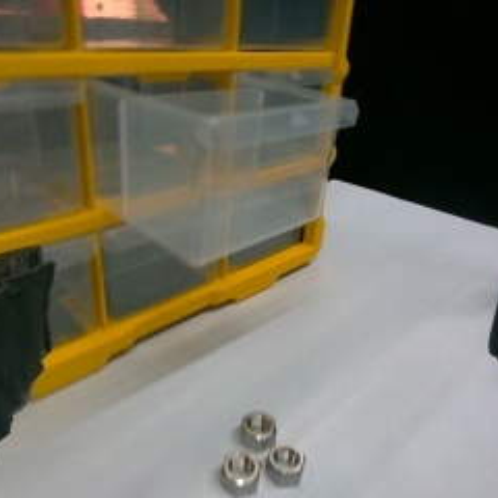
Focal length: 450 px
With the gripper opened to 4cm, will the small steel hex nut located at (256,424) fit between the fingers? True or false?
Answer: True
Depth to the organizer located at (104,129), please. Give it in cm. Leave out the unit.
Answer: 26.0
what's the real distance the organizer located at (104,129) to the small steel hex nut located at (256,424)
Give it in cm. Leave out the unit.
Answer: 20.4
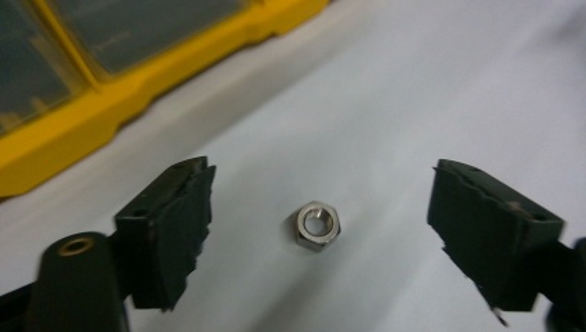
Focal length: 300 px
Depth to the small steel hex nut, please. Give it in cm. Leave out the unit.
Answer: 15.1
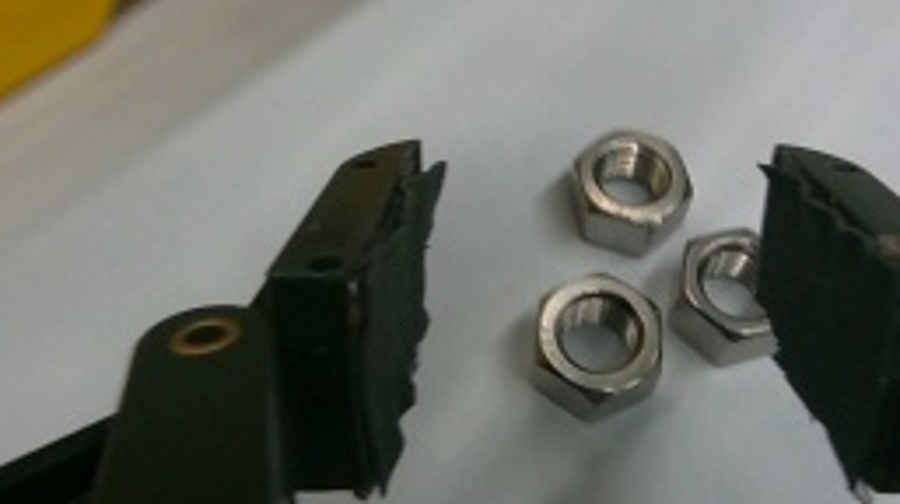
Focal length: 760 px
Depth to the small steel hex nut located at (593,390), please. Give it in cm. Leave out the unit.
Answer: 12.4
